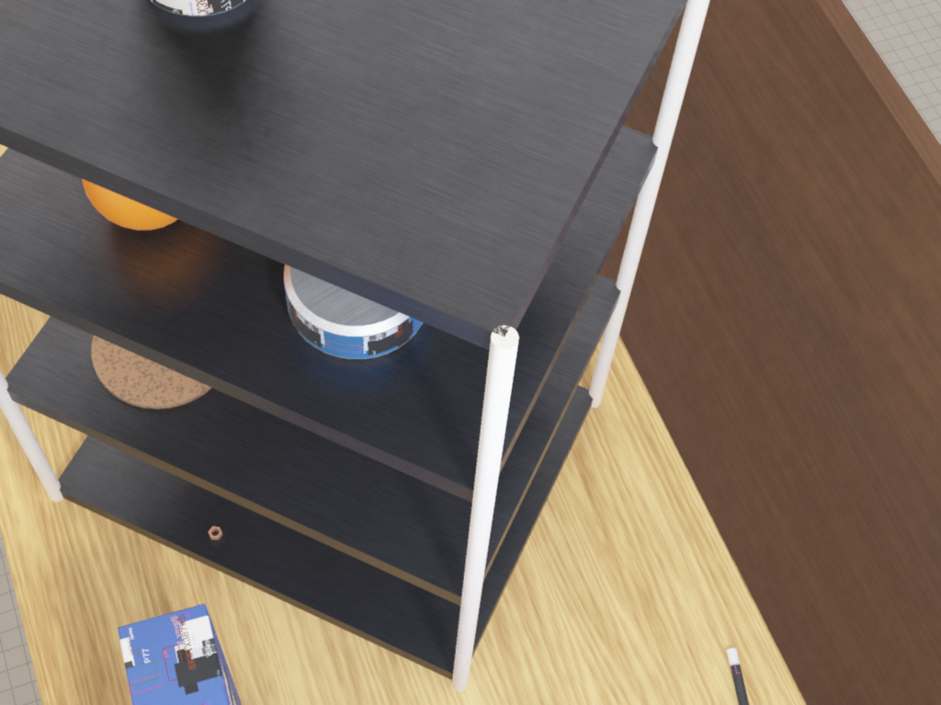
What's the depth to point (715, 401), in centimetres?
approx. 155.2 cm

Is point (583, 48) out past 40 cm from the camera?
yes

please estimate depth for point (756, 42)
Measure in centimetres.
approx. 121.0 cm

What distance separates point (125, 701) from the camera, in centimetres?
approx. 108.2 cm

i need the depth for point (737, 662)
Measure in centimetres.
approx. 111.0 cm

